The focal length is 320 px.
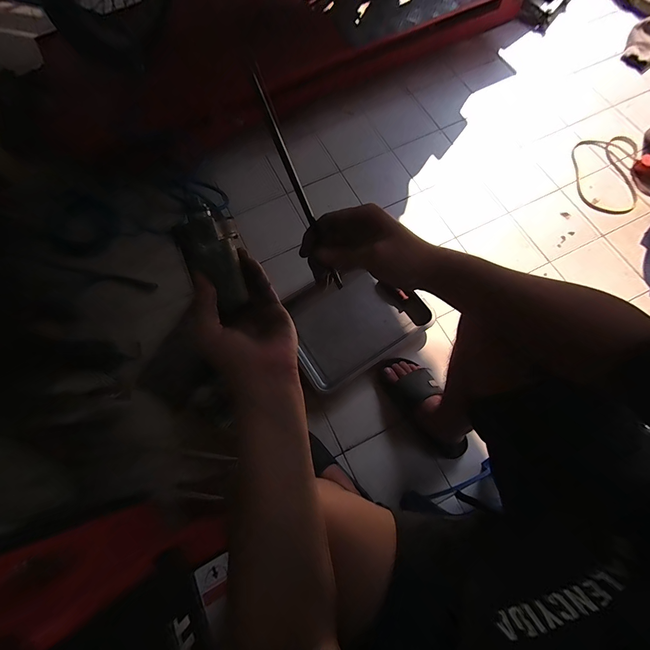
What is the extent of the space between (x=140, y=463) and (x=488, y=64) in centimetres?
178.5

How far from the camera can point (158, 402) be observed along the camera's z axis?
883mm

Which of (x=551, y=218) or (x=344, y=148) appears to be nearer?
(x=551, y=218)

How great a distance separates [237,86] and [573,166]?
1.122 m

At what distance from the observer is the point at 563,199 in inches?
39.14

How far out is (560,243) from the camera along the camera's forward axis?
95.1cm

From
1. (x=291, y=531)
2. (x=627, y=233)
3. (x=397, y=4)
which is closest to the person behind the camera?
(x=291, y=531)

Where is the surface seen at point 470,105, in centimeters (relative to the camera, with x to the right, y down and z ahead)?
(51.5, -77.5, 112.8)

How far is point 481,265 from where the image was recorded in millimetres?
322

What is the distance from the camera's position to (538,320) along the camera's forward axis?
0.323 metres

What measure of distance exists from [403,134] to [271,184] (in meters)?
0.494

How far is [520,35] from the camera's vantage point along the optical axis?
1231 millimetres

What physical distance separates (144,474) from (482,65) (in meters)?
1.774

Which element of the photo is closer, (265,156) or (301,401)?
(301,401)

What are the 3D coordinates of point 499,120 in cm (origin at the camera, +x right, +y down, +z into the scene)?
(60.8, -71.3, 111.3)

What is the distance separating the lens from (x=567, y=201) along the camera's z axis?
99.1 cm

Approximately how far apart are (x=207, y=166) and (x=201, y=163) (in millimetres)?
25

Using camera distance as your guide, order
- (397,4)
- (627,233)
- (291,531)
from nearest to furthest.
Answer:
(291,531), (627,233), (397,4)

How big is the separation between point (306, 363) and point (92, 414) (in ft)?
1.789

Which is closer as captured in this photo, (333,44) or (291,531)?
(291,531)

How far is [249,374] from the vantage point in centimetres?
29.0

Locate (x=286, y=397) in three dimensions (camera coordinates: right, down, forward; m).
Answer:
(-0.035, 0.067, 0.296)

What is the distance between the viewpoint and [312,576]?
0.936 ft
